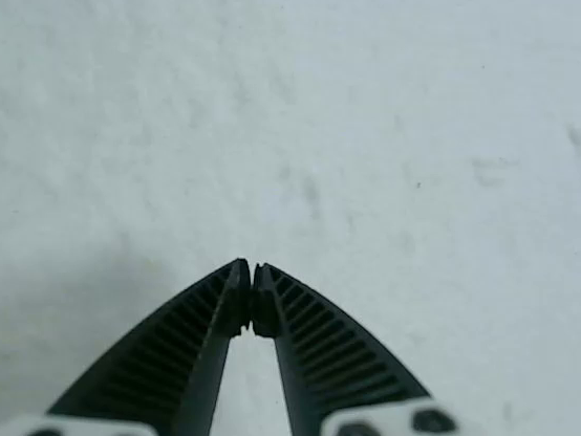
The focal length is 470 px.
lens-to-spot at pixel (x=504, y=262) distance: 0.216m
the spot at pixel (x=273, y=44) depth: 0.201m
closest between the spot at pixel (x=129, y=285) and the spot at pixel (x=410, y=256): the spot at pixel (x=129, y=285)
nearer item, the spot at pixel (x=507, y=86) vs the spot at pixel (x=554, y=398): the spot at pixel (x=554, y=398)
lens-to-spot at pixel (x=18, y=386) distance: 0.144m
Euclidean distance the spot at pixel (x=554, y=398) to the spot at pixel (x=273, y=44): 0.196m
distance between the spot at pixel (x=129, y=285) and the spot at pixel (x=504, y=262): 0.162m
